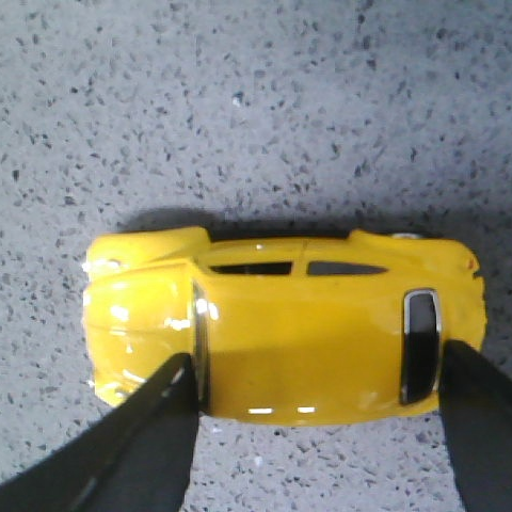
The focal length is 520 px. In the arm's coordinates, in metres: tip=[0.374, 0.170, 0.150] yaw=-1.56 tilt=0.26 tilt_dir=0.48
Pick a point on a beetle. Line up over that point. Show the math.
Beetle: pixel (298, 321)
Going straight down, the gripper lands at: (328, 387)
Error right in the image ≈ -0.006 m
Error up in the image ≈ 0.016 m
Image right, in the arm's axes = (cos(yaw), sin(yaw)) = (cos(-1.56), sin(-1.56)) = (0.011, -1.000)
Image up, in the arm's axes = (-sin(yaw), cos(yaw)) = (1.000, 0.011)
Move = error right × image right + error up × image up = -0.006 × (0.011, -1.000) + 0.016 × (1.000, 0.011) = (0.016, 0.006) m
Target = tip + move = (0.374, 0.170) + (0.016, 0.006) = (0.390, 0.176) m
Length of the move = √(0.016² + 0.006²) = 0.017 m
Already lined up (within 0.02 m)? 0.017 < 0.02, so yes
